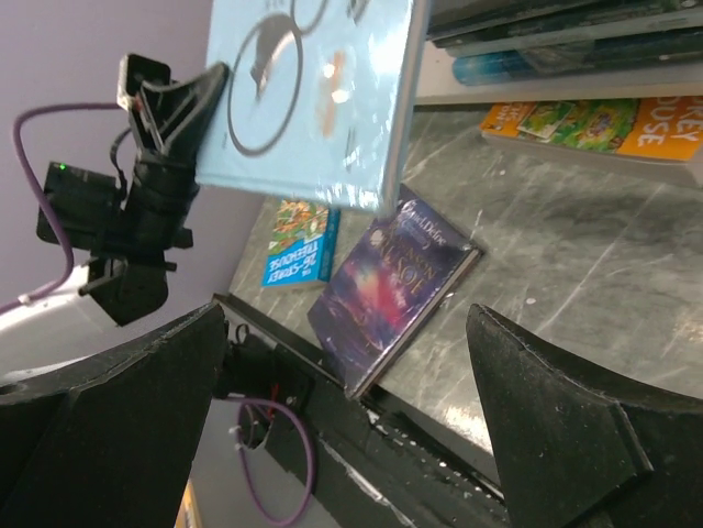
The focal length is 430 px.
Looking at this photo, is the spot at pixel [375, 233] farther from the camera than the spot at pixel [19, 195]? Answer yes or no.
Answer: No
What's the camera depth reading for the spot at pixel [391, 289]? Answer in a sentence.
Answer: The z-distance from the camera to the spot at pixel [391, 289] is 0.48 meters.
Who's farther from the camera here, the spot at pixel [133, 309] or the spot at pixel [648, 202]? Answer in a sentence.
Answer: Between the spot at pixel [133, 309] and the spot at pixel [648, 202], the one lying at greater depth is the spot at pixel [133, 309].
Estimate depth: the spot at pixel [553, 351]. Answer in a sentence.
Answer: The distance from the camera to the spot at pixel [553, 351] is 0.10 meters.
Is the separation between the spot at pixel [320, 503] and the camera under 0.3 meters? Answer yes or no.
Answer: No
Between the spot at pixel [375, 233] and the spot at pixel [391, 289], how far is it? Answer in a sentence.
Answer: The segment joining the spot at pixel [391, 289] and the spot at pixel [375, 233] has a length of 0.08 meters.
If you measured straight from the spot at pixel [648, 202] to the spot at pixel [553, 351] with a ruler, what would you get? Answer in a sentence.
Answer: The 3D distance between the spot at pixel [648, 202] and the spot at pixel [553, 351] comes to 0.30 meters.
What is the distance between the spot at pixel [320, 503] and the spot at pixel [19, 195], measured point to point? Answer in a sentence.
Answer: The actual distance between the spot at pixel [320, 503] and the spot at pixel [19, 195] is close to 0.61 meters.
